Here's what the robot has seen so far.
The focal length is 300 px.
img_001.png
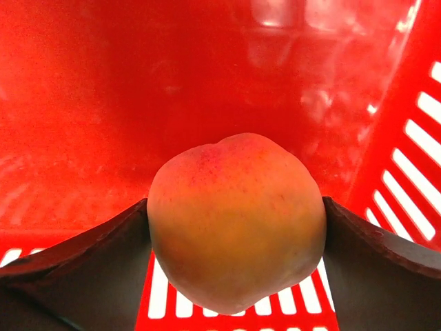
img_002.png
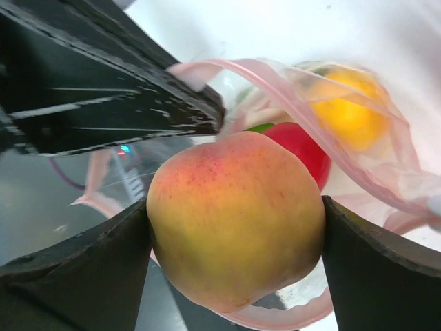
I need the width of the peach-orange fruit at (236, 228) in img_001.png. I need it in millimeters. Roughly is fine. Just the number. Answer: 71
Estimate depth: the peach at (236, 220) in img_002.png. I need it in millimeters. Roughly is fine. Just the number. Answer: 107
